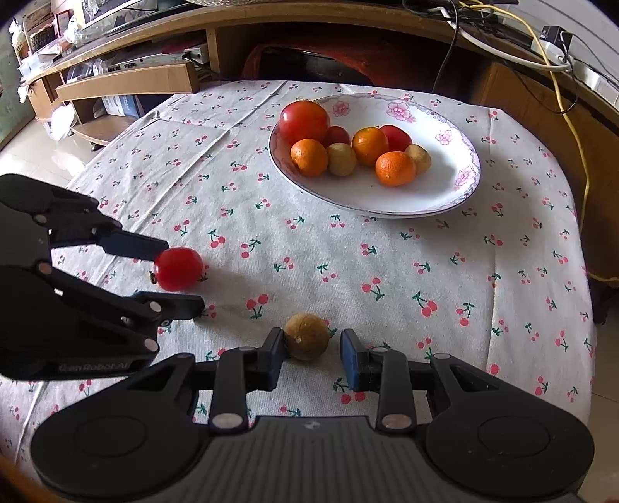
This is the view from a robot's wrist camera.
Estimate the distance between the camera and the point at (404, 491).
3.6 cm
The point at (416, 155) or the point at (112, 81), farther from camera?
the point at (112, 81)
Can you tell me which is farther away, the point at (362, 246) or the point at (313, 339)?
the point at (362, 246)
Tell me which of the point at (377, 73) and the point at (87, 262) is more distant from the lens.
the point at (377, 73)
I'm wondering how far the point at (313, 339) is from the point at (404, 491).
10.4 cm
